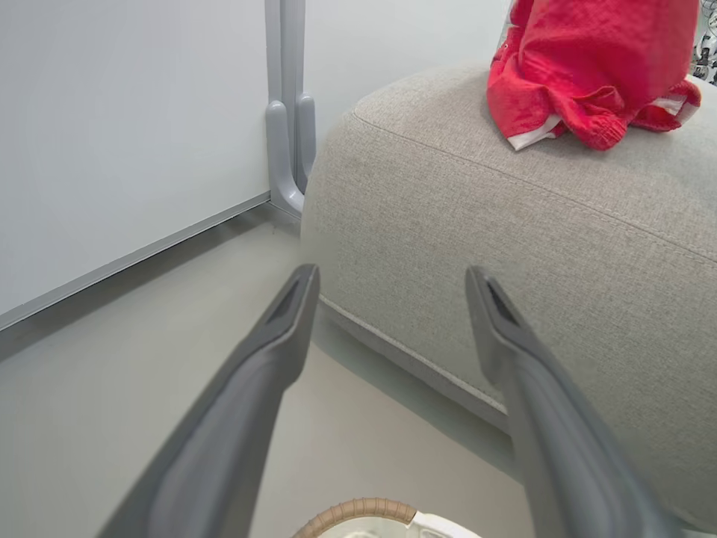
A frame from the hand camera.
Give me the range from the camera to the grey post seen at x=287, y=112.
Approximately 62.7 cm
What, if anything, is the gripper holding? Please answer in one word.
Nothing
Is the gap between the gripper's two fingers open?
Yes, the two fingers are apart.
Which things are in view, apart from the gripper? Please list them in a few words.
Grey upholstered seat, red fabric, white panels, grey posts, floor, curved tan-and-white object
